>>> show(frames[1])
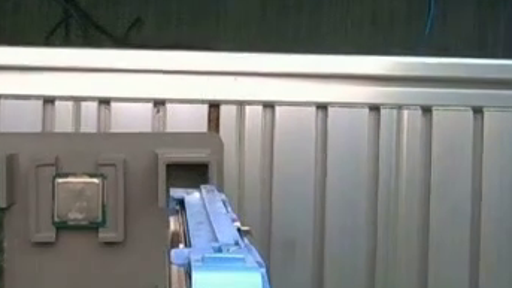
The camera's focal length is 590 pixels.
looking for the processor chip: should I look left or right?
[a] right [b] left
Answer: b
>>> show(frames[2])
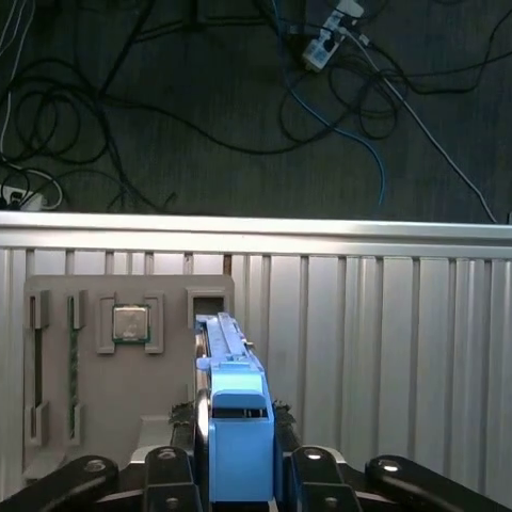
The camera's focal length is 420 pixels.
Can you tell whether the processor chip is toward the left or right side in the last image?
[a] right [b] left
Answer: b
